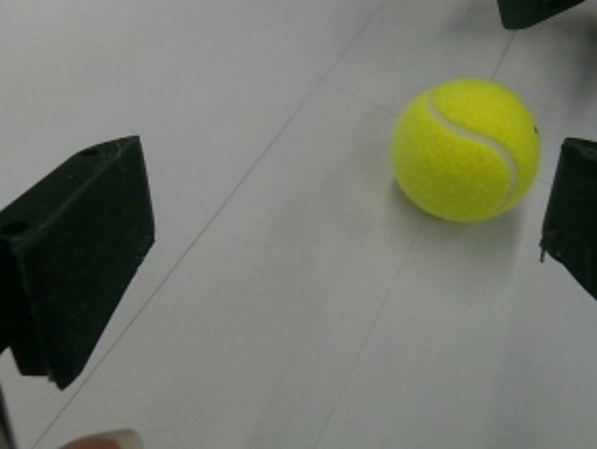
The distance from the camera to the tennis ball comes out to 7.3 in.
Width-wise, the tennis ball comes in at 2.4 in.
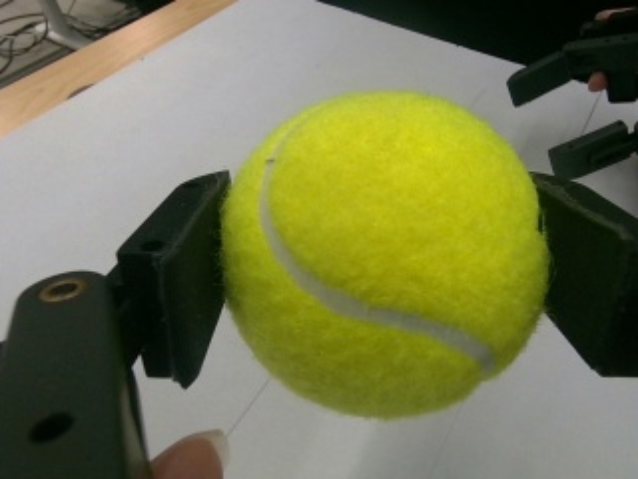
The distance from the camera to the tennis ball comes out to 3.1 in.
